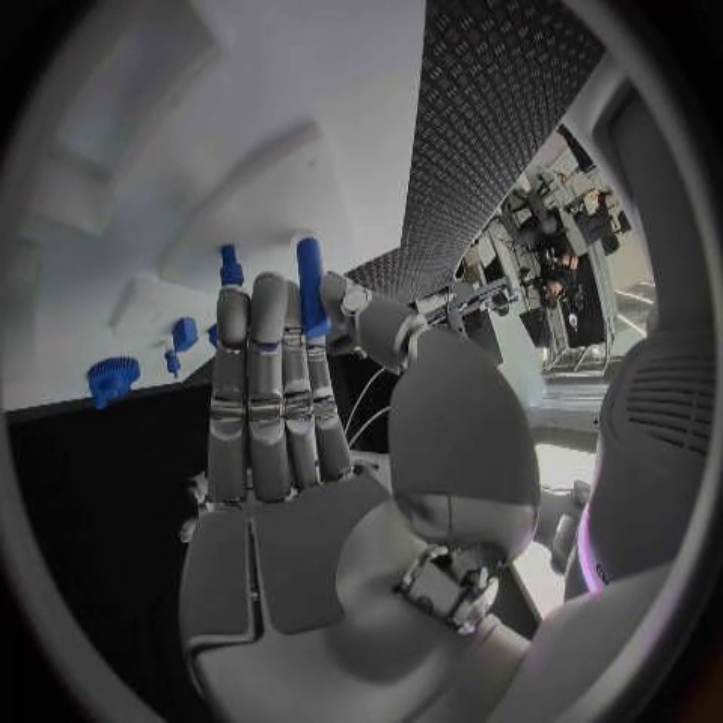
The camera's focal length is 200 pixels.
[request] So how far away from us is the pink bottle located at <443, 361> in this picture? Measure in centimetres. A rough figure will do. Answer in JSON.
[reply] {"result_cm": null}
[request] Tell me the distance from the viewpoint to the blue peg located at <312, 288>. Measure in centimetres. A rough figure will do. Answer in JSON.
[reply] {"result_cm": 12}
[request] Judging by depth only, is point <311, 145> nearer to the viewer than point <424, 258>? Answer in JSON.
[reply] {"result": true}
[request] Which is nearer to the camera, would you say: point <514, 258> or point <336, 173>? Answer in JSON.
[reply] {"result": "point <336, 173>"}
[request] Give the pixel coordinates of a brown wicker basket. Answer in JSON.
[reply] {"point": null}
